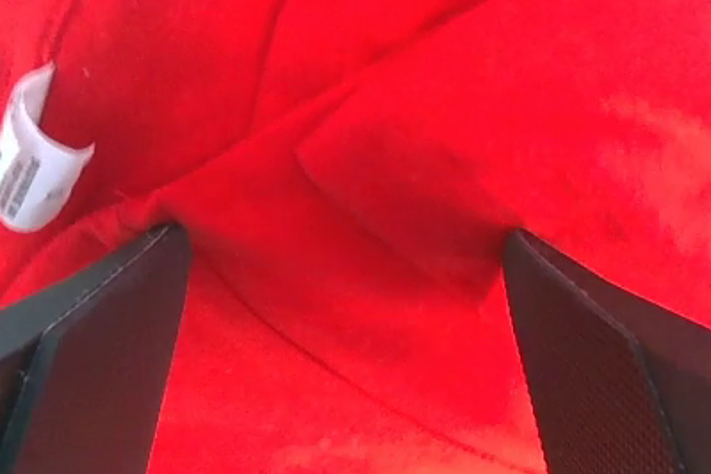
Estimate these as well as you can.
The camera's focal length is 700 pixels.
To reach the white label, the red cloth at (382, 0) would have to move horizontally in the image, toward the left.
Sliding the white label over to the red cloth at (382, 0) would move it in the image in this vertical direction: up.
